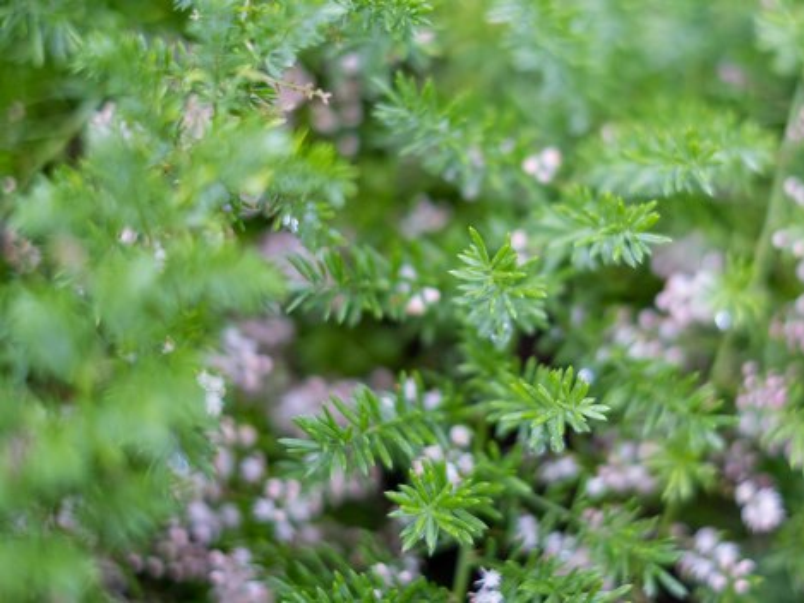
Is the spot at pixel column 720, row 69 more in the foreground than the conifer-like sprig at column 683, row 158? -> nope
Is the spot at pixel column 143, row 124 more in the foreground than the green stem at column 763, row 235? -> yep
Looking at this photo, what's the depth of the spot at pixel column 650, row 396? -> 45.6 centimeters
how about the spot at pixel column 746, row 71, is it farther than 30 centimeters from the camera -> yep
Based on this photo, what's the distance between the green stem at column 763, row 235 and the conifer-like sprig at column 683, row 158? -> 5.9 centimeters
